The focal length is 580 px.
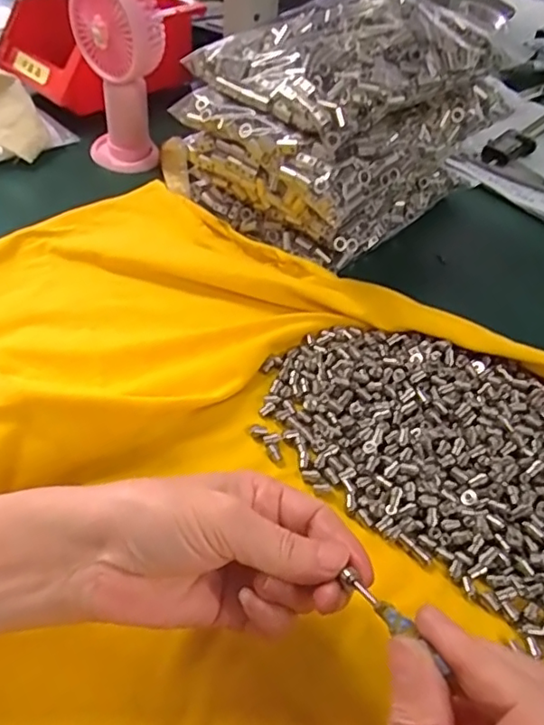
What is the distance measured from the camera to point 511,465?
325 mm

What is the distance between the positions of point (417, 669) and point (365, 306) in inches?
10.62

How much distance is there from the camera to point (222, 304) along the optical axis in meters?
0.406

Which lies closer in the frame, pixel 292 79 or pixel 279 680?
pixel 279 680

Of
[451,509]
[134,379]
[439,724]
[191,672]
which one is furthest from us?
[134,379]

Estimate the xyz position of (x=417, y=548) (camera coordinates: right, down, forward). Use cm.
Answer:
(7.6, 9.7, 30.4)

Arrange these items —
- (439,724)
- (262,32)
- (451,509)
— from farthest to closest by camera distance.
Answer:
(262,32) → (451,509) → (439,724)

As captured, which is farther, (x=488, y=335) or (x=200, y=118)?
(x=200, y=118)

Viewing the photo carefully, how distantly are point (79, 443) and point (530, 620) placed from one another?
24.5 centimetres

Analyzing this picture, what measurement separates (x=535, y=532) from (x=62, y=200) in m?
0.438

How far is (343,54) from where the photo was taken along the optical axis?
1.258 ft

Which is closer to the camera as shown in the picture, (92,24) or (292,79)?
(292,79)

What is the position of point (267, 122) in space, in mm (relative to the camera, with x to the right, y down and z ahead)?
(-3, -161, 390)

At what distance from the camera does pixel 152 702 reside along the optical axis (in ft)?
0.808

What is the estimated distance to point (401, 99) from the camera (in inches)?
15.47

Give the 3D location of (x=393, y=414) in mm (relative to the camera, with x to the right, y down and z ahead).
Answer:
(73, 31, 351)

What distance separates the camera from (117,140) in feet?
1.734

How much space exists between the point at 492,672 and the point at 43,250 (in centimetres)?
39.1

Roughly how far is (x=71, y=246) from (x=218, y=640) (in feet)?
0.988

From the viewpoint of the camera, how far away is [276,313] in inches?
15.94

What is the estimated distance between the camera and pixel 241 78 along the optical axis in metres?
0.397

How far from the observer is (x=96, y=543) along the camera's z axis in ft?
0.717
